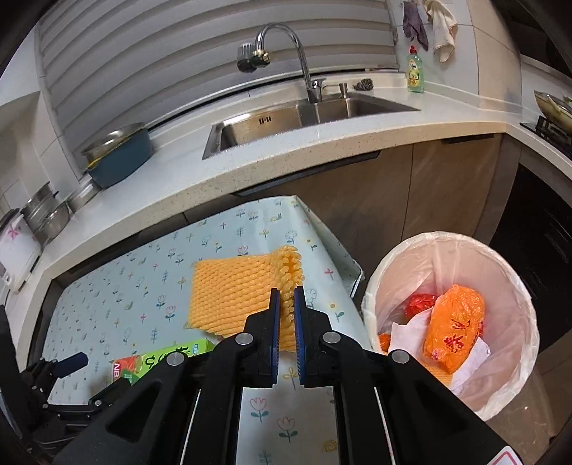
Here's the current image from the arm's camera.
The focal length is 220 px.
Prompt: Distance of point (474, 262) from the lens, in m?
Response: 0.243 metres.

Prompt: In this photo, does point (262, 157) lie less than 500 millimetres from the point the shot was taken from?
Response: Yes.

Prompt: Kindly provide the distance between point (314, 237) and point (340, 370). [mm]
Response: 235 millimetres.

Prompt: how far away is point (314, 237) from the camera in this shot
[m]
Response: 0.291 metres.

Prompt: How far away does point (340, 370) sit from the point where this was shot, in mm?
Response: 59 millimetres.

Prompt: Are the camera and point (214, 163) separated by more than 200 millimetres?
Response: Yes.

